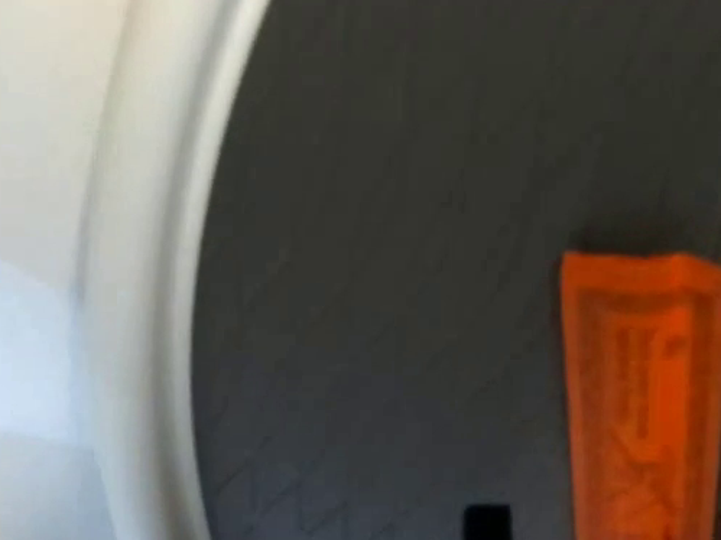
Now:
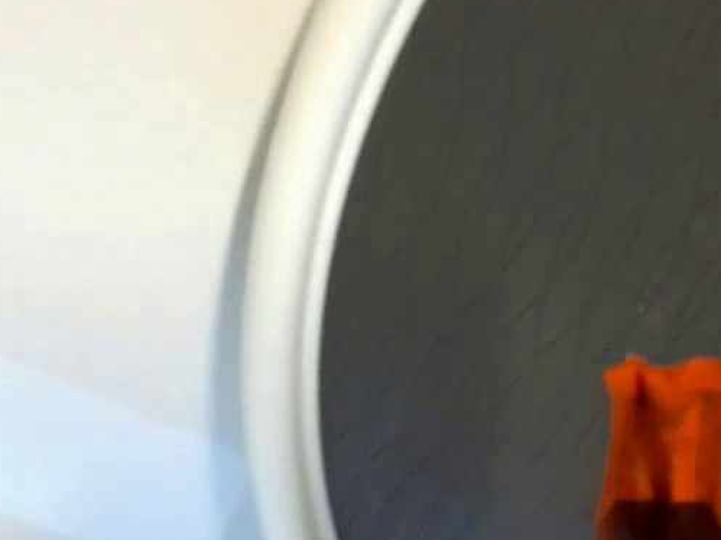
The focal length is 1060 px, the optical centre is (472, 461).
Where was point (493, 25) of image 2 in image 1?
out of view
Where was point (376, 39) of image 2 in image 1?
out of view
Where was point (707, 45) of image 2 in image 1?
out of view
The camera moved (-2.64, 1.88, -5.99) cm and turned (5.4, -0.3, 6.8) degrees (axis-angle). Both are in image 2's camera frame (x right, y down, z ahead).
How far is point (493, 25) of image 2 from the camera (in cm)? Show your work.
Same point in image 1: out of view, so can't triangulate
Depth by eye ≈ 20.4 cm
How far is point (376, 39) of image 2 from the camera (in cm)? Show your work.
Same point in image 1: out of view, so can't triangulate
Depth by eye ≈ 20.4 cm
